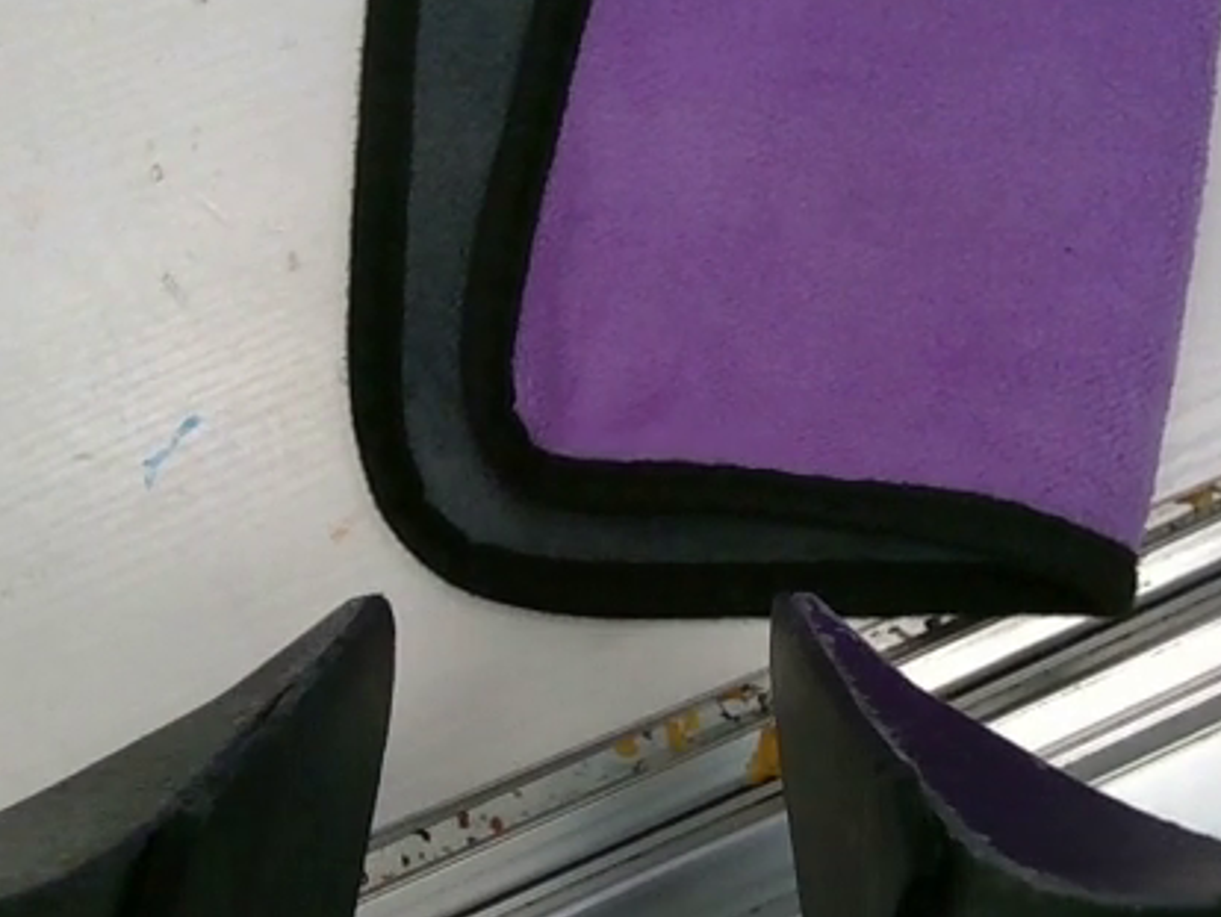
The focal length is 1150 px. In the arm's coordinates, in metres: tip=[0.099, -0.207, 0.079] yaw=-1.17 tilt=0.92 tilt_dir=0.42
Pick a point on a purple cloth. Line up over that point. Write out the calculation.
Purple cloth: pixel (868, 222)
Spot straight below the gripper: (603, 591)
Gap right in the picture ≈ 0.050 m
Gap up in the picture ≈ 0.071 m
Picture right, in the arm's axes = (cos(yaw), sin(yaw)) = (cos(-1.17), sin(-1.17)) = (0.390, -0.921)
Picture up, in the arm's axes = (-sin(yaw), cos(yaw)) = (0.921, 0.390)
Move = gap right × picture right + gap up × picture up = 0.050 × (0.390, -0.921) + 0.071 × (0.921, 0.390) = (0.085, -0.018) m
Goal = tip + move = (0.099, -0.207) + (0.085, -0.018) = (0.184, -0.225) m
Length of the move = √(0.085² + (-0.018)²) = 0.087 m
Already lined up (within 0.02 m)? 0.087 ≥ 0.02, so no
